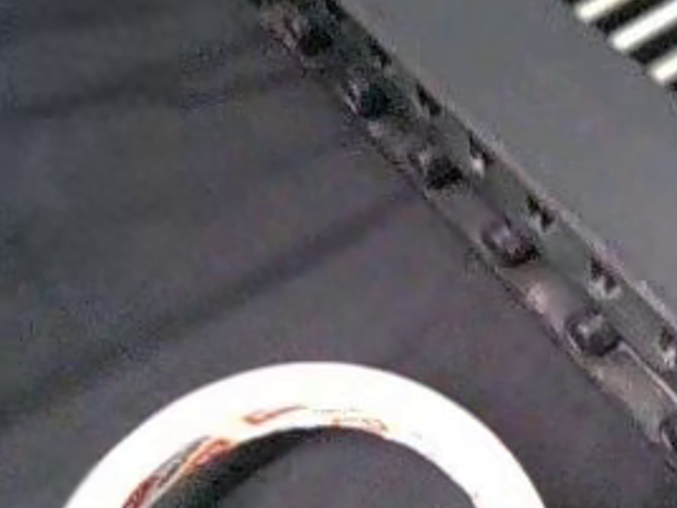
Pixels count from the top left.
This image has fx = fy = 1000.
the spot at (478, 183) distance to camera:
245 millimeters
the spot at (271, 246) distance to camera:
267 millimeters
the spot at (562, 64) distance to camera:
166 millimeters
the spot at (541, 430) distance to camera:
222 millimeters
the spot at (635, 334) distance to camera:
208 millimeters
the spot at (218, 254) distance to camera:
270 millimeters
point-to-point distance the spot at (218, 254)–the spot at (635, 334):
114 millimeters
